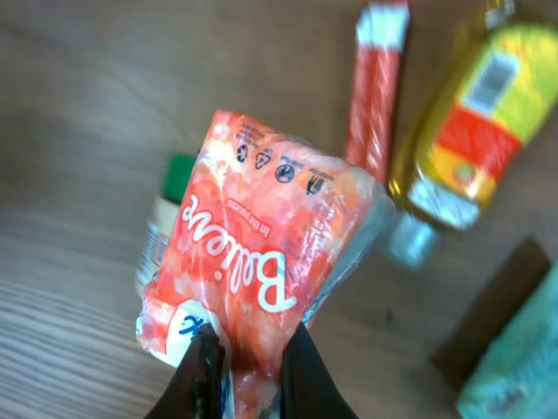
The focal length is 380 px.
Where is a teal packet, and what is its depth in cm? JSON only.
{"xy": [555, 371], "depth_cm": 22.2}
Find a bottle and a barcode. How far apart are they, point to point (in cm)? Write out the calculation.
Bottle: pixel (521, 45), depth ~ 19.6 cm
Barcode: pixel (500, 69), depth ~ 19.8 cm
Difference in the image plane ~ 1.5 cm
Depth difference = 19.8 - 19.6 = 0.2 cm
Total distance = sqrt(difference in the image plane**2 + depth difference**2) = sqrt(1.5**2 + 0.2**2) = 1.5 cm
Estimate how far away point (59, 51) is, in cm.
25.2
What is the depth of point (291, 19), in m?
0.24
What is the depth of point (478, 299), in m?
0.25
